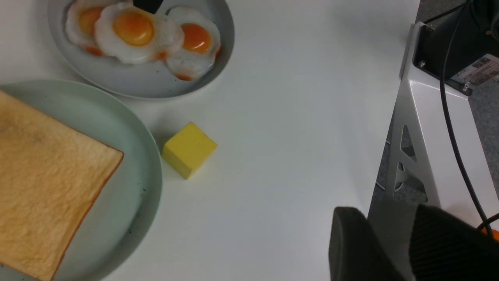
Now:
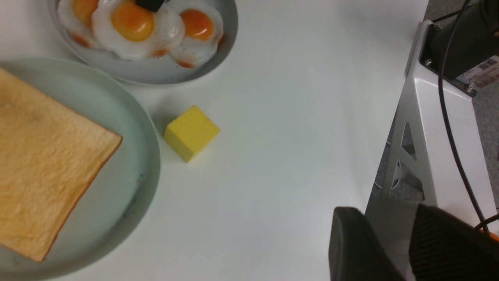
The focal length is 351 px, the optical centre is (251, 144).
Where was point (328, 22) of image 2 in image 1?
[321, 28]
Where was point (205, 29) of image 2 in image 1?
[202, 43]
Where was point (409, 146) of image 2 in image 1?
[408, 148]
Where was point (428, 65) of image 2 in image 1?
[422, 67]
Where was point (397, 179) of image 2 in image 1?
[400, 182]
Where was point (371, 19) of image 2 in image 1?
[364, 24]
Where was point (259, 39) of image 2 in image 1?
[255, 49]
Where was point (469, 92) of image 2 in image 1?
[465, 91]
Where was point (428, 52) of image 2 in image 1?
[421, 54]
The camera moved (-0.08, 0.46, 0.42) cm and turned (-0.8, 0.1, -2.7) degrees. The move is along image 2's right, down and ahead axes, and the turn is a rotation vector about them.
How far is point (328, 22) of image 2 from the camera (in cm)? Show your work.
In image 1: (321, 28)
Lens distortion: small
With the camera's turn undone = (321, 28) rotated by (0.8, -0.1, 2.7) degrees = (326, 26)
Parallax in y = 26 - 22 = 4 px, too small to triangulate
Estimated depth ≈ 47.4 cm
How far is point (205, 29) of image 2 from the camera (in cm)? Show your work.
In image 1: (202, 43)
Lens distortion: small
With the camera's turn undone = (202, 43) rotated by (0.8, -0.1, 2.7) degrees = (206, 35)
Parallax in y = 35 - 29 = 6 px, too small to triangulate
Estimated depth ≈ 39.0 cm
